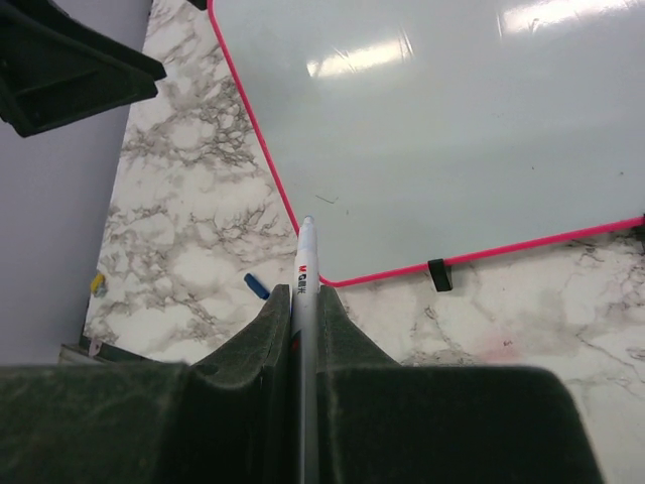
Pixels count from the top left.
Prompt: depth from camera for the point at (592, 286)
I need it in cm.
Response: 29.9 centimeters

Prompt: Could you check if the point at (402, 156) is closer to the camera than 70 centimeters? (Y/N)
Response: Y

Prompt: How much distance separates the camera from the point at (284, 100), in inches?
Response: 13.8 inches

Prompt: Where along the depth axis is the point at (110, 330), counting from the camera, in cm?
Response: 65.4 centimeters

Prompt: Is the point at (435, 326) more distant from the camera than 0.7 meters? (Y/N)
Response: N

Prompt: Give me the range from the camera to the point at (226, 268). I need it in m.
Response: 0.525 meters

